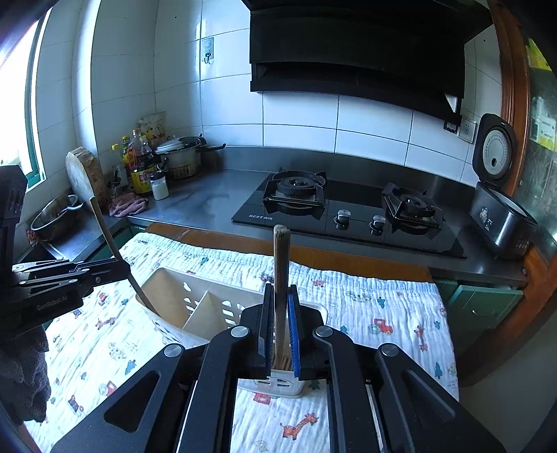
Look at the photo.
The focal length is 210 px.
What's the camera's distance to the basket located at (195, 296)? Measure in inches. 9.4 in.
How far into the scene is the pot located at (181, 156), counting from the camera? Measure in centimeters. 84.6 cm.
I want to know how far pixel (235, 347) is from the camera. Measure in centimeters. 7.3 cm.
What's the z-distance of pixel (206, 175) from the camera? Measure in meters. 0.969 m.
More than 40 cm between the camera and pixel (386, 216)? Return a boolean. True
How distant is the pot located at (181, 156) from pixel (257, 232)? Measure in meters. 0.578 m.
